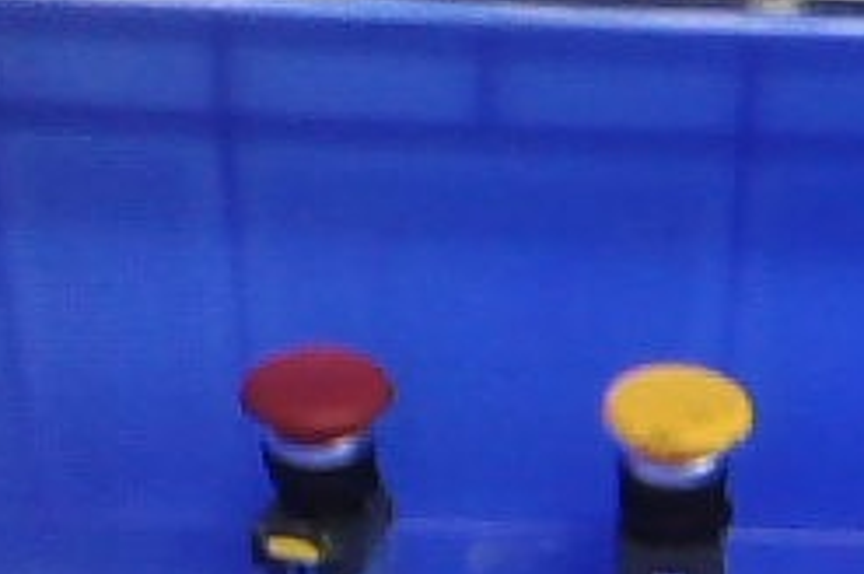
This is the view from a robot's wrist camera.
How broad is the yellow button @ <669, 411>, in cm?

Approx. 3.6 centimetres

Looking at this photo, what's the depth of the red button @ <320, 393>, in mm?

Approx. 425 millimetres

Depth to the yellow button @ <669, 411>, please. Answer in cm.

Approx. 42.4 centimetres

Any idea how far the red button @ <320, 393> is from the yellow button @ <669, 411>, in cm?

Approx. 8.7 centimetres

